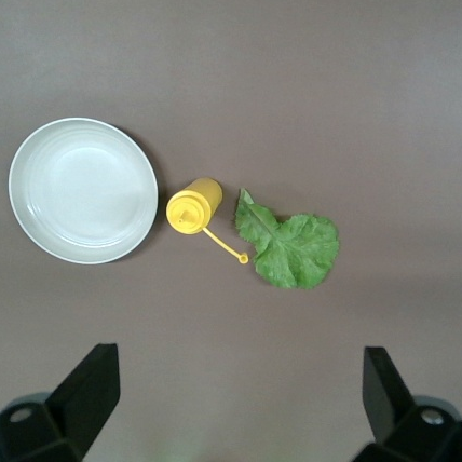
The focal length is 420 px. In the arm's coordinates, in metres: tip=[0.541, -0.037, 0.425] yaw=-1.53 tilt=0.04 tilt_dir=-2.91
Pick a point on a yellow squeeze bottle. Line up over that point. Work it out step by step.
Yellow squeeze bottle: at (192, 206)
Going straight down, the gripper lands at: (259, 200)
Gap right in the image: about -0.066 m
Gap up in the image: about 0.016 m
Image right, in the arm's axes = (cos(yaw), sin(yaw)) = (cos(-1.53), sin(-1.53)) = (0.041, -0.999)
Image up, in the arm's axes = (-sin(yaw), cos(yaw)) = (0.999, 0.041)
Move = gap right * image right + gap up * image up = -0.066 * (0.041, -0.999) + 0.016 * (0.999, 0.041) = (0.013, 0.067) m
Goal = tip + move = (0.541, -0.037) + (0.013, 0.067) = (0.554, 0.030) m
Distance to move = sqrt(0.013^2 + 0.067^2) = 0.068 m
Lined up to begin with (within 0.02 m)? 0.068 >= 0.02, so no
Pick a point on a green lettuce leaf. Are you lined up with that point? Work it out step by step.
Green lettuce leaf: at (291, 249)
Going straight down, the gripper lands at: (259, 200)
Gap right in the image: about 0.043 m
Gap up in the image: about -0.068 m
Image right, in the arm's axes = (cos(yaw), sin(yaw)) = (cos(-1.53), sin(-1.53)) = (0.041, -0.999)
Image up, in the arm's axes = (-sin(yaw), cos(yaw)) = (0.999, 0.041)
Move = gap right * image right + gap up * image up = 0.043 * (0.041, -0.999) + (-0.068) * (0.999, 0.041) = (-0.066, -0.046) m
Goal = tip + move = (0.541, -0.037) + (-0.066, -0.046) = (0.475, -0.083) m
Distance to move = sqrt((-0.066)^2 + (-0.046)^2) = 0.080 m
Lined up (within 0.02 m)? 0.080 >= 0.02, so no
